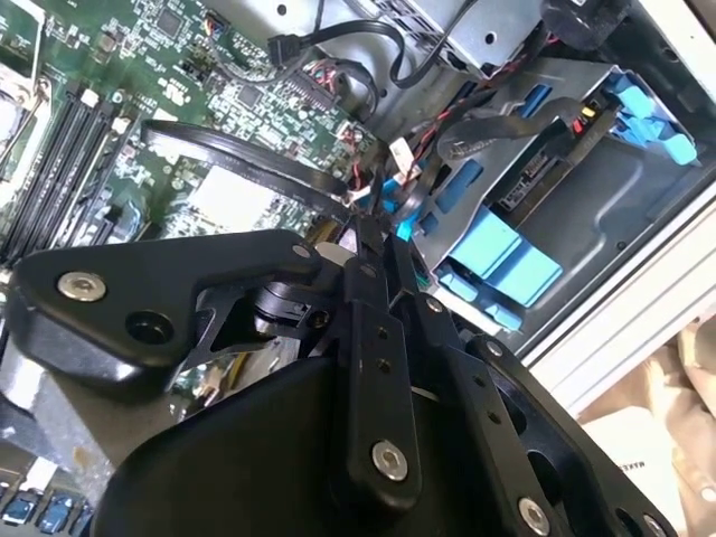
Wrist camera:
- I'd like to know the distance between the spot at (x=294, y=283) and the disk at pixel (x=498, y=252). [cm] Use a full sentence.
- The estimated distance from the disk at pixel (x=498, y=252) to the spot at (x=294, y=283) is 12.6 centimetres.
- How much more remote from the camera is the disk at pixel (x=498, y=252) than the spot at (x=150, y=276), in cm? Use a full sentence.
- In this image, the disk at pixel (x=498, y=252) is behind the spot at (x=150, y=276) by roughly 12.4 centimetres.
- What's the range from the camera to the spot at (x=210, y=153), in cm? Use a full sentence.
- The range from the camera to the spot at (x=210, y=153) is 15.2 centimetres.
